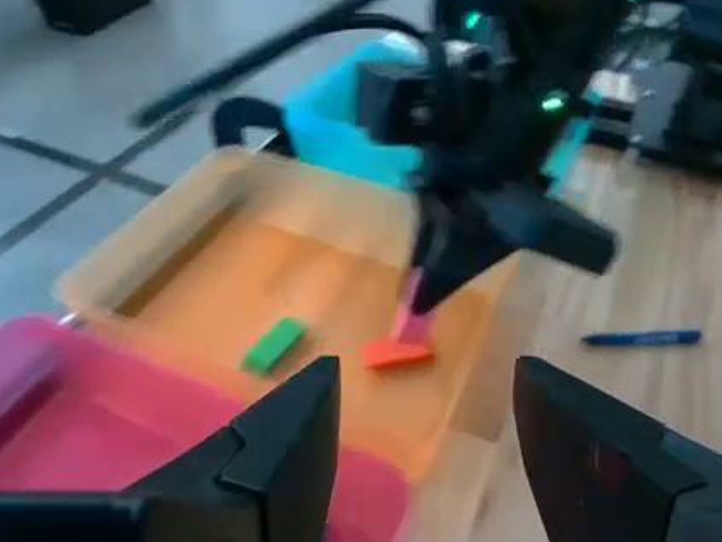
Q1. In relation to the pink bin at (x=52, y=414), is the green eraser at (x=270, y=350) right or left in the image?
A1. right

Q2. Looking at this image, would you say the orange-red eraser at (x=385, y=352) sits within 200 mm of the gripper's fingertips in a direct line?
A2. no

